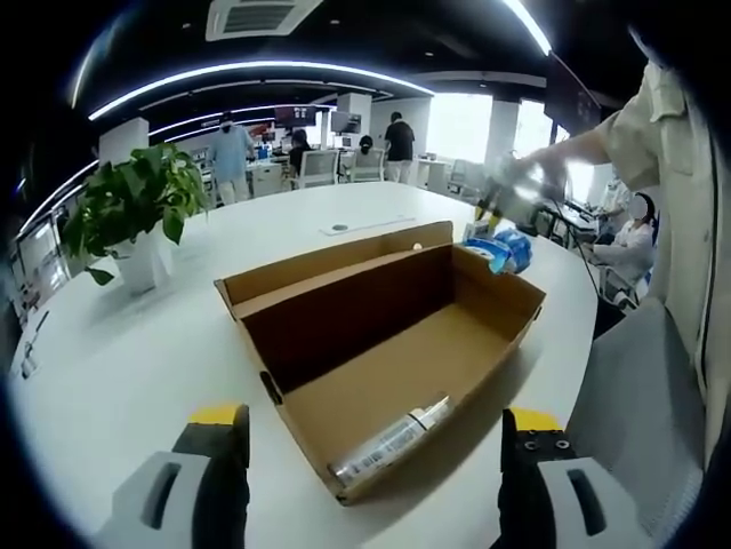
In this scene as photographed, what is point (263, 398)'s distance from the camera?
212 millimetres

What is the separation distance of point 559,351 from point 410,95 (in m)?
6.261

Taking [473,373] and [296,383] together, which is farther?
[473,373]

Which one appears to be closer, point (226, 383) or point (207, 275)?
point (226, 383)

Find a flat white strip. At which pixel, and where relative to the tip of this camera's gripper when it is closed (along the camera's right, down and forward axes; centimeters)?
[366,225], offset (-2.6, -24.0, 48.9)

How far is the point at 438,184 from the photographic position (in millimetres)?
4318

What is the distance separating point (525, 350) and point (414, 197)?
2.751ft

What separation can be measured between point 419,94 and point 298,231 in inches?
228.30

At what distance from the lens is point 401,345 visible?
0.926 ft

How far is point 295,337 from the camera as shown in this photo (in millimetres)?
219

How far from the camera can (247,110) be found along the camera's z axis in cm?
394.8

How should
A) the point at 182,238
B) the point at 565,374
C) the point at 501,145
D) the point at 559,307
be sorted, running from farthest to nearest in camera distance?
the point at 501,145 → the point at 182,238 → the point at 559,307 → the point at 565,374

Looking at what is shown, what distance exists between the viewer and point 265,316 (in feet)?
0.621

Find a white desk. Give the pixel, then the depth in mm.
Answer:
(303, 222), 624 mm

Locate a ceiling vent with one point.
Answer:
[260, 16]

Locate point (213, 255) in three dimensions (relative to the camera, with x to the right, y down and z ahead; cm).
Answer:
(-37.6, -9.8, 45.3)

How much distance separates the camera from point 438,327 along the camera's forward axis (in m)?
0.312

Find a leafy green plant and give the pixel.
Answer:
(131, 200)

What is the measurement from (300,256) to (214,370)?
20.9cm

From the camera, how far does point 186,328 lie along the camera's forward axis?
0.892ft

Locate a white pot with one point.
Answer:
(143, 265)

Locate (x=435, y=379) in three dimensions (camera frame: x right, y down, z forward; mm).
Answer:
(64, 87, 245)
